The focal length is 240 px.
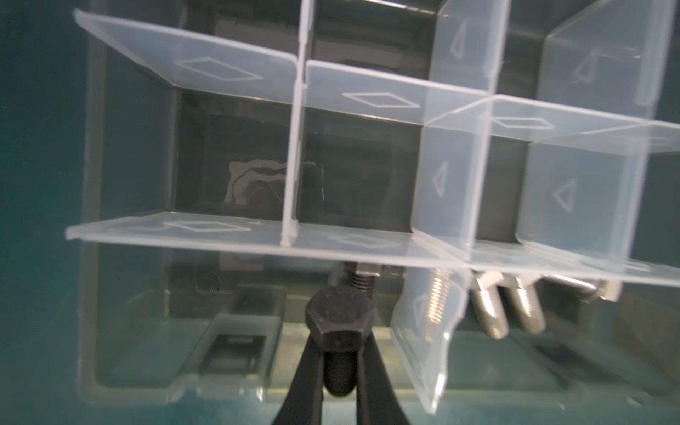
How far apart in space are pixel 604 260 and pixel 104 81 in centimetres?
21.9

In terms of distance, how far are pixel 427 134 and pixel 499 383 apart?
128 millimetres

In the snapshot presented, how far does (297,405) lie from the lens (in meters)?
0.06

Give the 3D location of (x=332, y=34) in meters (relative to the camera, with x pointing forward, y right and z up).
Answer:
(0.133, -0.002, 0.089)

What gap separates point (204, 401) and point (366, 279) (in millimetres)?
124

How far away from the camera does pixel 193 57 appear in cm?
9.3

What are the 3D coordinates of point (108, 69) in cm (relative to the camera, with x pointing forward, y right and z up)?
(9.0, -8.6, 4.7)

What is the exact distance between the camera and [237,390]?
0.10 meters

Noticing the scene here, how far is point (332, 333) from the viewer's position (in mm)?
75

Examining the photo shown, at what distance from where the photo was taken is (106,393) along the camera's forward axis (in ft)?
0.31

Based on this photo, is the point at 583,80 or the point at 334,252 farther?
the point at 583,80

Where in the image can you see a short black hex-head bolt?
(340,312)

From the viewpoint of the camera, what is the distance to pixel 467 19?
10.8cm

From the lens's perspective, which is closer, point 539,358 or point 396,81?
point 396,81

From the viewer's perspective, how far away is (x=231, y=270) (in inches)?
5.48

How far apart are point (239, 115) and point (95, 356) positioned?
0.12 metres

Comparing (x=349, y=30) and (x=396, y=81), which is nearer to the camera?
(x=396, y=81)

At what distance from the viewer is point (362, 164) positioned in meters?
0.14
